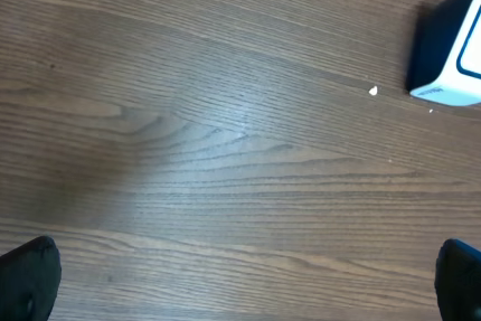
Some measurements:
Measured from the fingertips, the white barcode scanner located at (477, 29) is 40.4 centimetres away.
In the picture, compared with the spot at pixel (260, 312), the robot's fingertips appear higher.
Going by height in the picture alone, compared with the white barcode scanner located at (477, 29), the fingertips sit lower.
